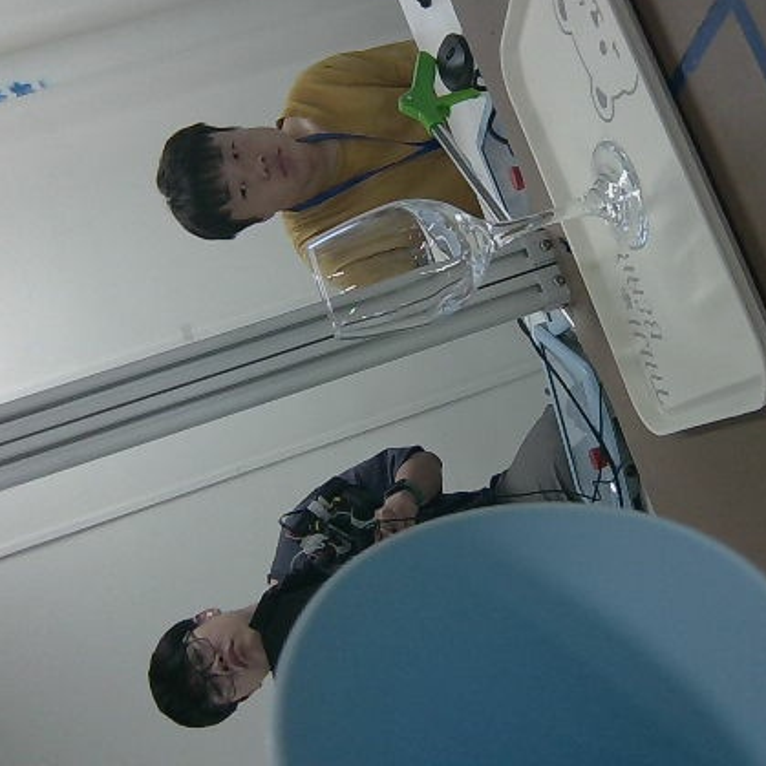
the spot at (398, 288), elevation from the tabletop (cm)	15
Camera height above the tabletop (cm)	20
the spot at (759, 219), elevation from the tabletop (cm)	0
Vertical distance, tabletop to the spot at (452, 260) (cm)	12
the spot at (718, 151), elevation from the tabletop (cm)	0
